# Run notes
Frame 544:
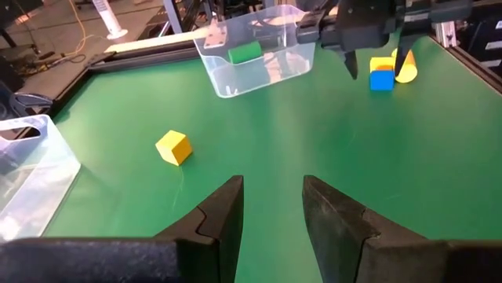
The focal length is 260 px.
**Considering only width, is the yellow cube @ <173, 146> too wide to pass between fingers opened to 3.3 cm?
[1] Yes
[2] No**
[1]

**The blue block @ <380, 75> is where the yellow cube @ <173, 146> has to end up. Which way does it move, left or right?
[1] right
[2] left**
[1]

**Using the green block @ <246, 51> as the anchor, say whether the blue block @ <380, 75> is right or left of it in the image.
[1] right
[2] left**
[1]

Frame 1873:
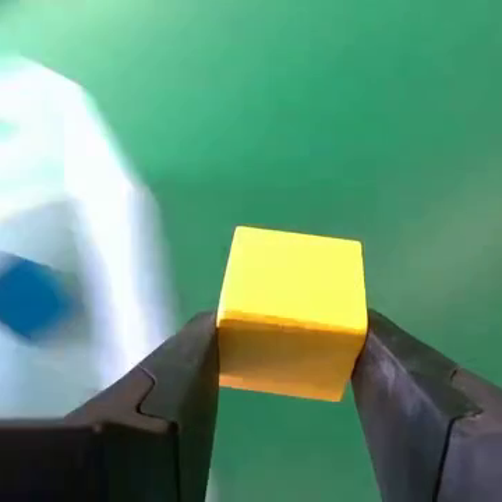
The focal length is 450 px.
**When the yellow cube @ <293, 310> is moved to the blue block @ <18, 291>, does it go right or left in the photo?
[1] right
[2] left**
[2]

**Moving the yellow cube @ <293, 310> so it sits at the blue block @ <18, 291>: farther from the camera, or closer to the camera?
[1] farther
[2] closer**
[1]

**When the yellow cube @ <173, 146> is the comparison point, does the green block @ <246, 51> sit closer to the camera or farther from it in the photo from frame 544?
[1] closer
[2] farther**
[2]

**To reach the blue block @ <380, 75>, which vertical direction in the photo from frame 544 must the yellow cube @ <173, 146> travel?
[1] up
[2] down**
[1]

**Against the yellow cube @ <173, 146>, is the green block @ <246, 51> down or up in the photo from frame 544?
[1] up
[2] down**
[1]

